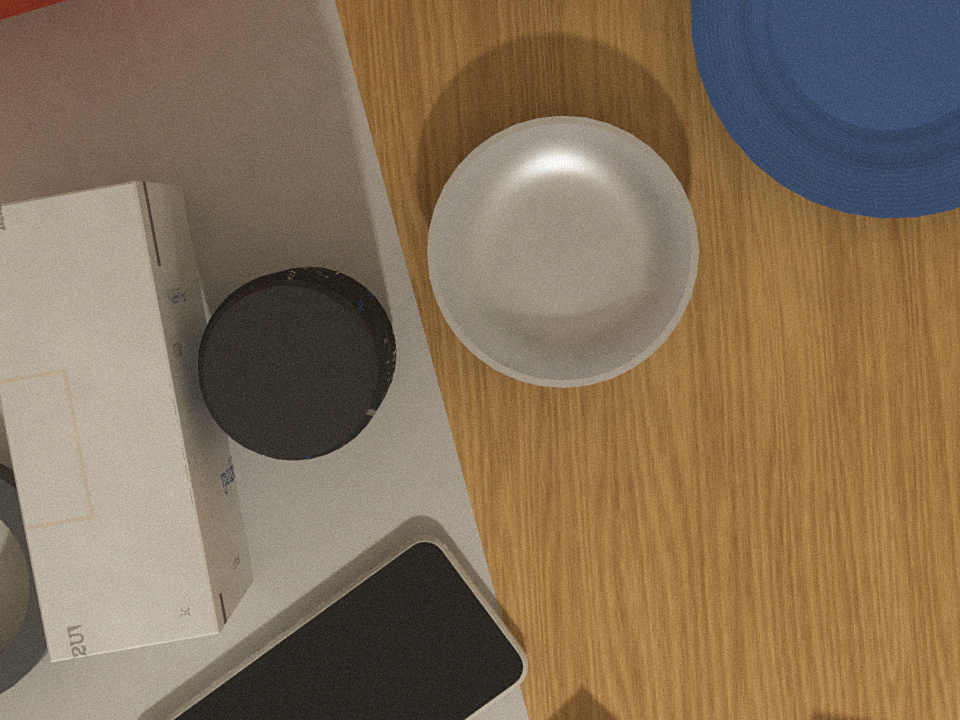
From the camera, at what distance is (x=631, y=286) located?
2.595ft

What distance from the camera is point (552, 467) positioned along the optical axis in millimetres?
802

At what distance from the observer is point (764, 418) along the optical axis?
0.800 meters

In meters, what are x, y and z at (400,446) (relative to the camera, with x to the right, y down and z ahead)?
(-0.033, 0.036, 0.801)

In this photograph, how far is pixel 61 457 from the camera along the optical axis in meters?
0.695

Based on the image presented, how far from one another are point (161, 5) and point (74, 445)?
20.0 cm

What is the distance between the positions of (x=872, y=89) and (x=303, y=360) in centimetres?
26.4

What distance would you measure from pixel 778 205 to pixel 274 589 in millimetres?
263

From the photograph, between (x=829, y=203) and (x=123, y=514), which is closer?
(x=123, y=514)

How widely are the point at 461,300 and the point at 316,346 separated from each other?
9.8 centimetres

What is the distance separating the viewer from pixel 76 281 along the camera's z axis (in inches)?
27.19

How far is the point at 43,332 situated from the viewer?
0.692 metres

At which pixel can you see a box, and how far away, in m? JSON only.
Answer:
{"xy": [115, 422], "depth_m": 0.694}

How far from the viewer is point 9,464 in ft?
2.632

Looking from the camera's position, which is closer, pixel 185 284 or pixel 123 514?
pixel 123 514

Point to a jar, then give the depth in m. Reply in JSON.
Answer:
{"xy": [297, 362], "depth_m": 0.703}

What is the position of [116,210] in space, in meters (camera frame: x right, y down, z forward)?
(-0.130, -0.053, 0.689)

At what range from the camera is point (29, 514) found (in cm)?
69.7

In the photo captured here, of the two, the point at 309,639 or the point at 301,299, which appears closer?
the point at 301,299
